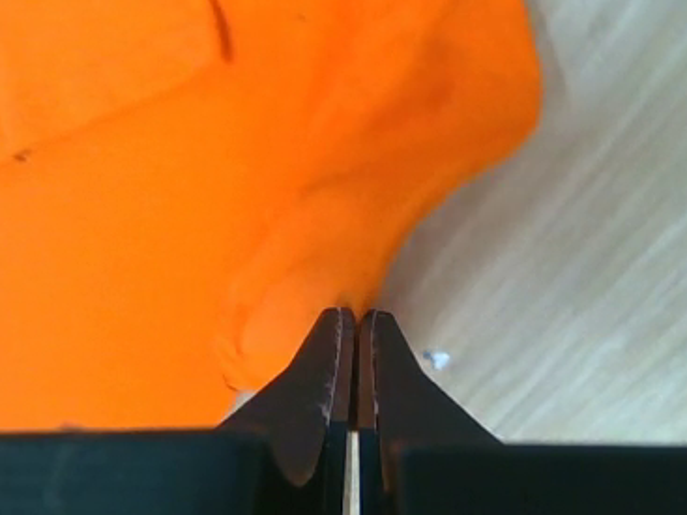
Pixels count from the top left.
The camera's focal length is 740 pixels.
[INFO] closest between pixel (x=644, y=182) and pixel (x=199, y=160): Pixel (x=644, y=182).
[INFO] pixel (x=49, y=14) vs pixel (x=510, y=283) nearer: Pixel (x=510, y=283).
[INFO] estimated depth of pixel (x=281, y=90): 26.3cm.
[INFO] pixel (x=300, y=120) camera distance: 26.3cm.
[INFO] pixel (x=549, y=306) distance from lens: 24.5cm.
